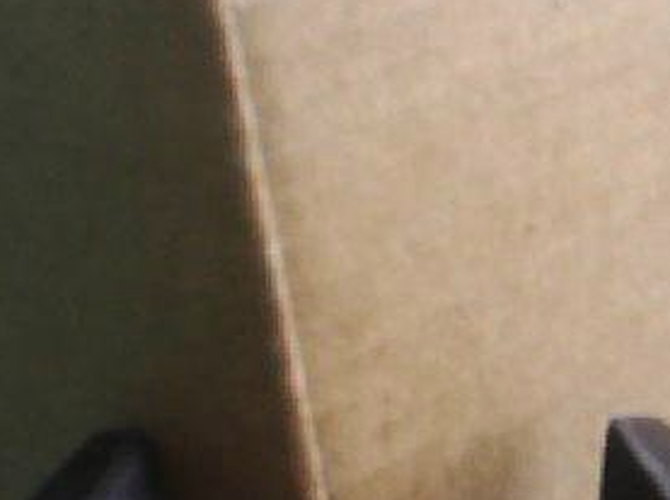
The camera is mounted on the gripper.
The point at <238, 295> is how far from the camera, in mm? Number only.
100

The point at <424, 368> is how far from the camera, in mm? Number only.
114

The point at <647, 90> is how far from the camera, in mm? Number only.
133

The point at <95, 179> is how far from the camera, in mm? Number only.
106

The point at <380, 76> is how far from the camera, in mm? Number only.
101

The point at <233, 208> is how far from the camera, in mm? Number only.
95

